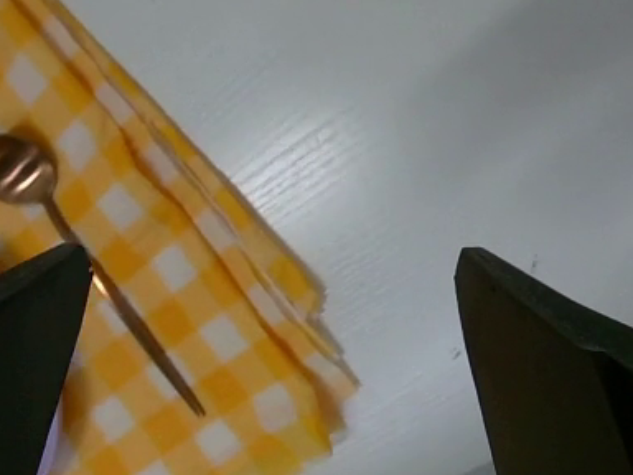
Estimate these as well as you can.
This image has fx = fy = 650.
So how much further back is point <101, 15> than point <551, 401>, then in centimeters? A rough figure will do. Say it as you would aloud.
twenty-six centimetres
what depth is point <254, 114> at
Report lengths in centimeters. A rough figure will do. Say it as you would aloud.
thirty-five centimetres
Estimate the distance from the camera to point <355, 180>. Report lengths in centimeters. A rough figure will do. Say it as you would aloud.
thirty-five centimetres
What's the camera depth reading for point <269, 454> in centimeters? A rough figure will do. Say it as you would aloud.
thirty-nine centimetres
Tell me the distance from the camera to point <511, 136>. Report lengths in centimeters. A rough figure will do. Say it as you would aloud.
thirty-three centimetres
Checking: how far is point <338, 70> from my camera right now in centimeters? A rough figure will do. Say it as you would aloud.
thirty-four centimetres
In the actual world, point <269, 454> is how far from point <551, 401> in centimeters? A rough figure will do. Say it as you would aloud.
thirty-two centimetres
